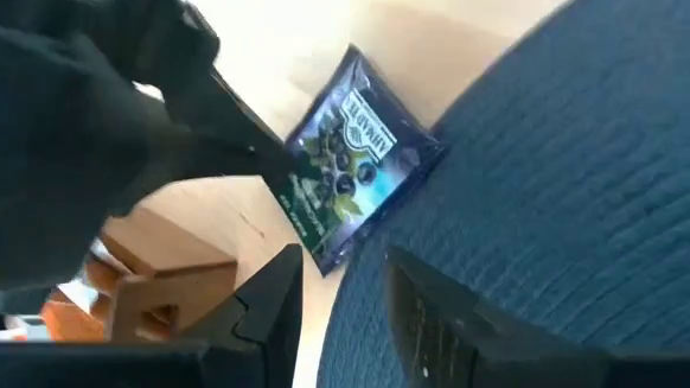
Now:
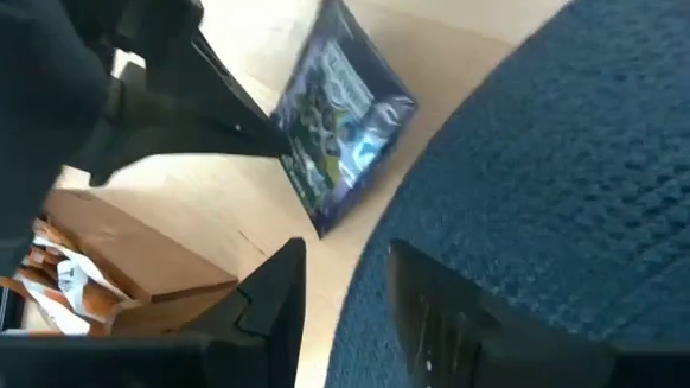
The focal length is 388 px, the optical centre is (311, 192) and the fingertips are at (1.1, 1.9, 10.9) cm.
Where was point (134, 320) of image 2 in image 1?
[138, 294]
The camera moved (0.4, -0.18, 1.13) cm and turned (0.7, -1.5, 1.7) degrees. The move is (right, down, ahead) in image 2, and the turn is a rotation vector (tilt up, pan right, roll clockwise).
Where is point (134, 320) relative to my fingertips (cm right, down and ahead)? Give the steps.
Same point in image 1: (138, 294)
Lens distortion: small
Corrected for the turn = (138, 294) rotated by (-0.7, 1.5, -1.7) degrees = (153, 303)
Parallax in x = 153 − 134 = 19 px
Pixels from centre = 153 − 311 = -158 px
Depth = (focal length × move right − pixels from centre × move ahead) ÷ parallax = (388 × 0.4 − (-158) × 1.13) ÷ 19 = (155.2 − (-178.54)) ÷ 19 = 333.74 ÷ 19 = 17.6 cm
Right of the camera = (x − centre x) × depth ÷ focal length = (134 − 311) × 17.6 ÷ 388 = -8.0 cm
Down from the camera = (y − centre y) × depth ÷ focal length = (320 − 192) × 17.6 ÷ 388 = 5.8 cm
From the fingertips = (right, down, depth) − fingertips = (-8.0, 5.8, 17.6) − (1.1, 1.9, 10.9) = (-9.1, 3.9, 6.7) cm
Between the fingers? no
